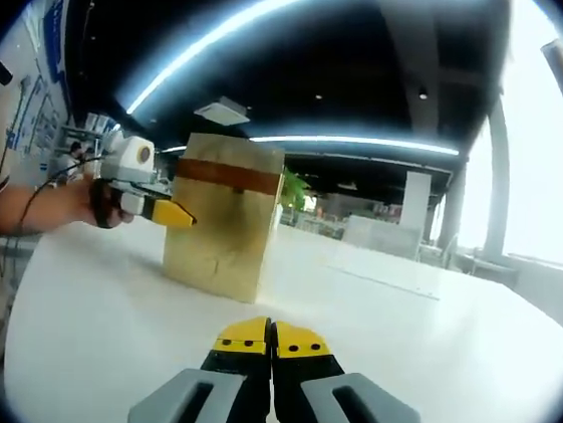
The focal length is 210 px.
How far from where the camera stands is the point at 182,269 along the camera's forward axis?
236mm

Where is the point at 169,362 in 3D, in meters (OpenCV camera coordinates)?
(-0.074, 0.099, 0.100)

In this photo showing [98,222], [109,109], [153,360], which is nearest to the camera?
[153,360]

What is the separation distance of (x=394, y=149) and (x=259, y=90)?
3.101m

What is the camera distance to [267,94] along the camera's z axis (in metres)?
3.352

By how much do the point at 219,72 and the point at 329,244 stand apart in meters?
3.304

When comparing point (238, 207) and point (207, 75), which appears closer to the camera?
point (238, 207)

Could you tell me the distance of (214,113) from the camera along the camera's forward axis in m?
3.923

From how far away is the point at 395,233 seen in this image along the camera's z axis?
1.039m

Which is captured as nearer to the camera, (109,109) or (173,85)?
(173,85)

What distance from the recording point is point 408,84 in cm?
215.3

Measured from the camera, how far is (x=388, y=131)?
3.519m

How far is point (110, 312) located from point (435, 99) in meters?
3.569

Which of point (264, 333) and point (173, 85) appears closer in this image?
point (264, 333)

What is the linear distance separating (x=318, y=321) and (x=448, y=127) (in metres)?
4.014

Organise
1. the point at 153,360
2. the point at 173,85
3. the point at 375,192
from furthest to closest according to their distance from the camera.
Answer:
the point at 375,192 → the point at 173,85 → the point at 153,360

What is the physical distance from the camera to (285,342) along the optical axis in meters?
0.081

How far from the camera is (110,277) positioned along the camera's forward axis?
0.174 meters

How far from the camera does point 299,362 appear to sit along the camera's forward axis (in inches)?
2.67

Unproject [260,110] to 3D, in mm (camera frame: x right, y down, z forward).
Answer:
(-412, -2022, 3903)

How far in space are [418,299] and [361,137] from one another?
428.3 centimetres

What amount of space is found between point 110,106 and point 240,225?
19.622ft

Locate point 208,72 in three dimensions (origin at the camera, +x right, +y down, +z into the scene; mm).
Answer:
(-1198, -2304, 2839)
